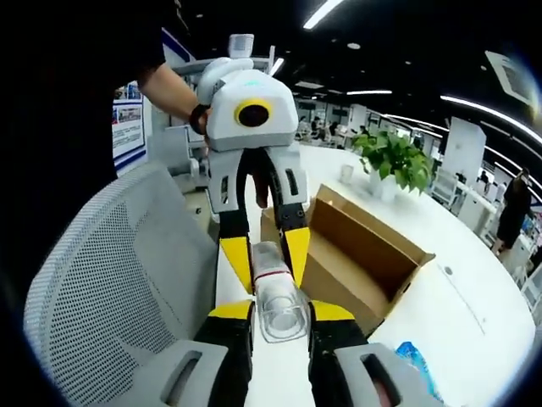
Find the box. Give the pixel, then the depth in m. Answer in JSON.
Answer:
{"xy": [364, 263], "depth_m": 0.349}

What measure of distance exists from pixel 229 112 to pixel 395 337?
0.380m

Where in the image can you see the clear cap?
[282,315]

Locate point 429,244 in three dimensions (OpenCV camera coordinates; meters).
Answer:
(0.505, 0.091, 0.437)

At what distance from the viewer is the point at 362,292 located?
0.296m

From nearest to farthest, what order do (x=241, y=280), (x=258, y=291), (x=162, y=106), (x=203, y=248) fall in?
(x=258, y=291) < (x=241, y=280) < (x=162, y=106) < (x=203, y=248)

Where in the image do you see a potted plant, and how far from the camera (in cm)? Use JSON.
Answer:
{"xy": [394, 161], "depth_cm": 55.6}

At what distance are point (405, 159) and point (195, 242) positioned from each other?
73.2 centimetres

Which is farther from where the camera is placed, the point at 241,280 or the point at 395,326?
the point at 395,326

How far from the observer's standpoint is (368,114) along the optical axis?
4869 mm

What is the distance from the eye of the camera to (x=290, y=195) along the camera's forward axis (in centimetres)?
14.9

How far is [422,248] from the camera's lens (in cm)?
41.9

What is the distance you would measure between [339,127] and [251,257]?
608.5 centimetres

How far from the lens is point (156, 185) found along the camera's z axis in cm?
24.1

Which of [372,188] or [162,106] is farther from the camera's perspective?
[372,188]

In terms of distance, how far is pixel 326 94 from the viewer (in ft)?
16.327

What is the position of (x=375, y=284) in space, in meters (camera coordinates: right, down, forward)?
(0.198, 0.137, 0.311)

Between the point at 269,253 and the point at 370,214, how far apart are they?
0.430m

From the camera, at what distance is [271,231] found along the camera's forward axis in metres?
0.347

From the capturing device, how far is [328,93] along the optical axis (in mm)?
4933
